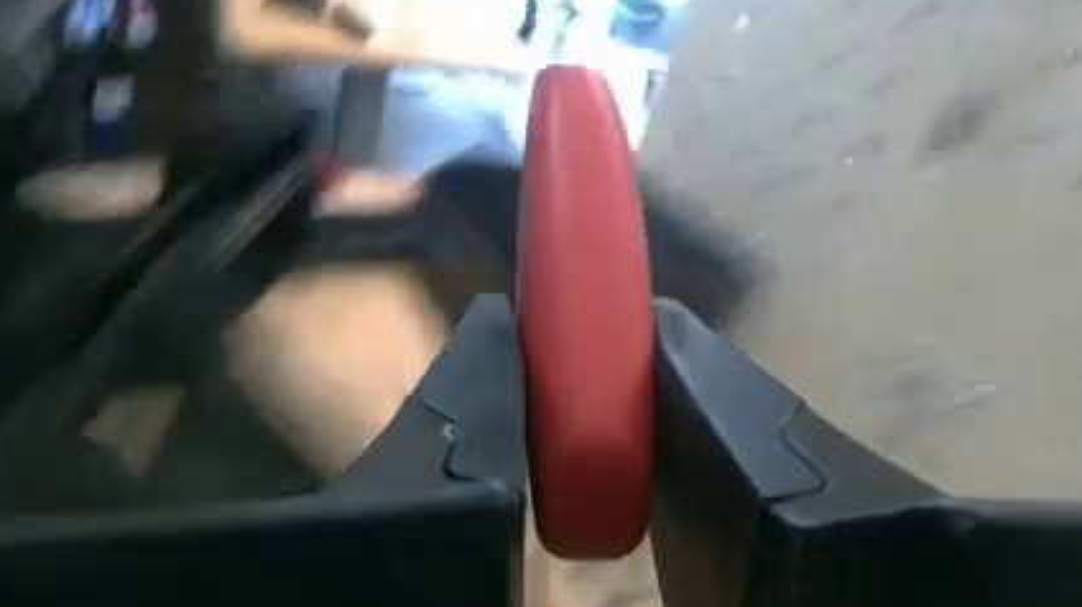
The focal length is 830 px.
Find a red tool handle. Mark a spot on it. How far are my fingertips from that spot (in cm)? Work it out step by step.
Where the fingertips would meet: at (621, 336), depth: about 10.9 cm
Red tool handle: at (583, 238), depth: about 9.8 cm
Forward = object depth - fingertip depth = 9.8 - 10.9 = -1.1 cm
Right of the fingertips: about -0.6 cm
Down from the fingertips: about -1.3 cm
Distance = sqrt(forward^2 + right^2 + down^2) = sqrt((-1.1)^2 + (-0.6)^2 + (-1.3)^2) = 1.8 cm
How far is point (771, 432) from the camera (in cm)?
7.0
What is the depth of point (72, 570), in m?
0.034
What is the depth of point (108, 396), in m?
0.160
